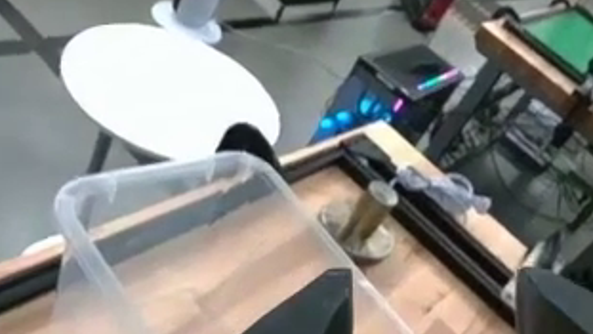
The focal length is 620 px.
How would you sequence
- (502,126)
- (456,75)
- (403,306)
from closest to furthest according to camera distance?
(403,306) < (456,75) < (502,126)

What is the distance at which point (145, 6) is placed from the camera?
9.356 ft

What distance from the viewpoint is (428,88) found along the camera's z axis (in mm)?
2054

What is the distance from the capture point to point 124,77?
1.178 metres

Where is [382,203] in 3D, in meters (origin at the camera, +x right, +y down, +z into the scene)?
(0.102, 0.042, 0.713)

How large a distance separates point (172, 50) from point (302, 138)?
1.374 metres

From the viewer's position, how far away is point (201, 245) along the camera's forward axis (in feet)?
2.044

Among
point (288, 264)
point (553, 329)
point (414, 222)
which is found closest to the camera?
point (553, 329)

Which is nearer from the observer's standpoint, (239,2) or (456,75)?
(456,75)

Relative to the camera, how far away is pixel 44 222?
175.0 centimetres

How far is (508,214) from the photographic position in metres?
2.563

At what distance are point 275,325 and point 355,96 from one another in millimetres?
2034

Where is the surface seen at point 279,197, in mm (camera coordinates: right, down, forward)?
(-13, 28, 567)

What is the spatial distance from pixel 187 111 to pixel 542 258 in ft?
2.216

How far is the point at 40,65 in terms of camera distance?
7.354ft

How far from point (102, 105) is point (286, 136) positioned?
1551 mm

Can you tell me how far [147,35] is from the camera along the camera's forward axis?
1317 mm

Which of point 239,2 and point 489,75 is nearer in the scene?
point 489,75

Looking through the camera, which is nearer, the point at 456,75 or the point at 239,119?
the point at 239,119

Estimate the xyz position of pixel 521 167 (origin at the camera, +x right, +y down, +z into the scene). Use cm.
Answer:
(108.1, -0.1, 284.8)

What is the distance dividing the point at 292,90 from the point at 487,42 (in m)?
1.273

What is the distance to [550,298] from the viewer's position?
0.085 metres

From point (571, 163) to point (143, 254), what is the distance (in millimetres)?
2965
